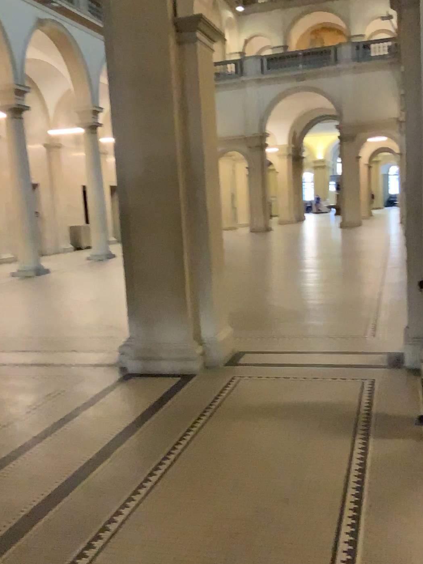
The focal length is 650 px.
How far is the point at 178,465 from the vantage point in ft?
12.4

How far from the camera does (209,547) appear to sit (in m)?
2.85

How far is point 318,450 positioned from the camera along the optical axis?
12.7ft

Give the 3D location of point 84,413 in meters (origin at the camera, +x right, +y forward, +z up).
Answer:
(-0.98, 4.91, -1.01)

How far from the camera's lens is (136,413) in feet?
15.9

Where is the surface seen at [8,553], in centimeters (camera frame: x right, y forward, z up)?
(-92, 289, -124)

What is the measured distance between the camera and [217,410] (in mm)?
4750

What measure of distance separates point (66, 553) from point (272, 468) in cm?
128

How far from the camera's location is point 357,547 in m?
2.77

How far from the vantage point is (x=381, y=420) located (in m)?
4.33

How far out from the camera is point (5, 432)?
4587mm

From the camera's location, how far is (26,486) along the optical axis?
3592 millimetres

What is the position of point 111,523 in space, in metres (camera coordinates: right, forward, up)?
(-0.49, 3.12, -1.18)
